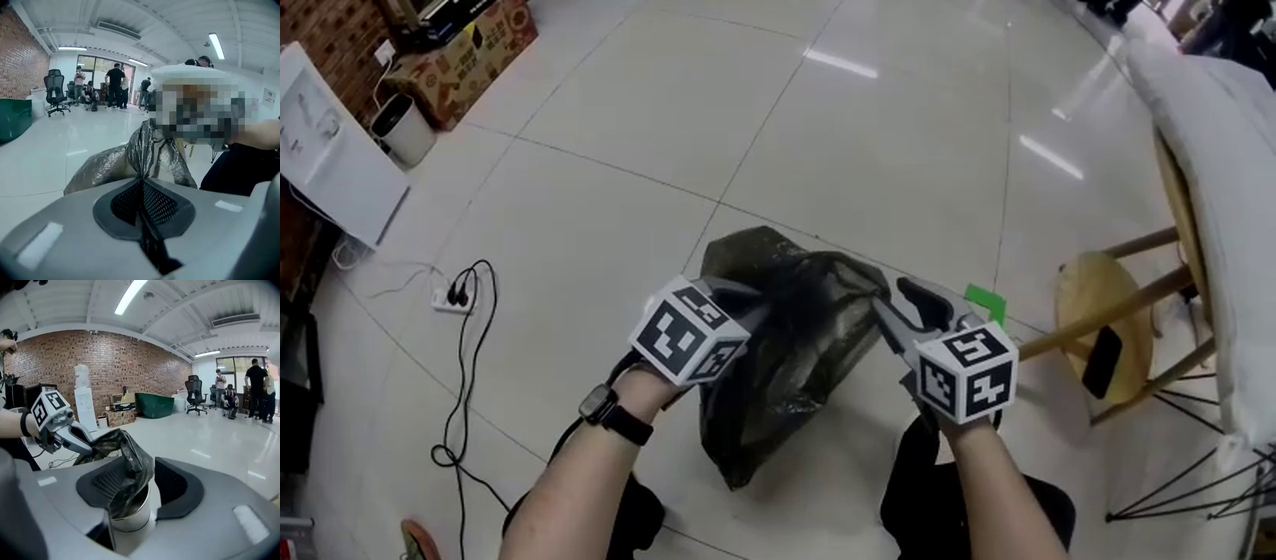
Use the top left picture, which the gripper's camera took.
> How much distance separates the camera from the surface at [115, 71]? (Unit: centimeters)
233.7
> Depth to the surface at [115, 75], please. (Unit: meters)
2.399
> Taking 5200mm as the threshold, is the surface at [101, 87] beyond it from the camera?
Nope
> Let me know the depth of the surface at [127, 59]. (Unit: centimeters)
365.7
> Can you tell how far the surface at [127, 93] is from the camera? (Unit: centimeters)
310.5
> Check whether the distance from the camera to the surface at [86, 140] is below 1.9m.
Yep
